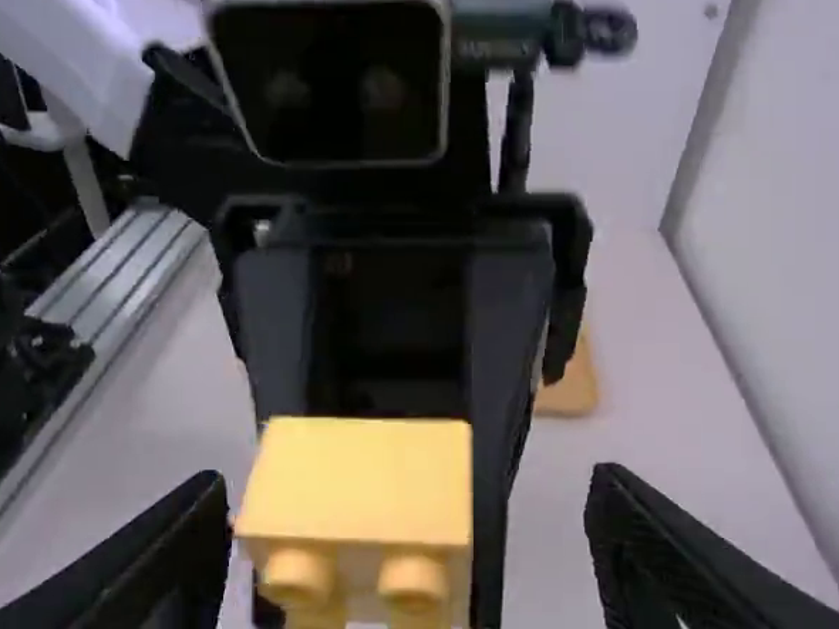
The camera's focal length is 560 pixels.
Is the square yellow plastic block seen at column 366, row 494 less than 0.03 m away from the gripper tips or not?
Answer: yes
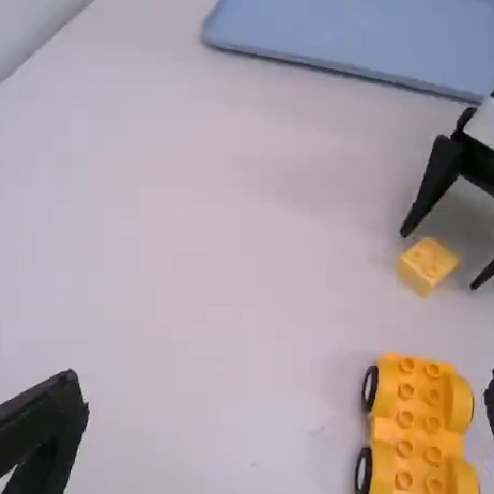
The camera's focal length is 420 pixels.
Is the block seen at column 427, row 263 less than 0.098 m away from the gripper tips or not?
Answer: no
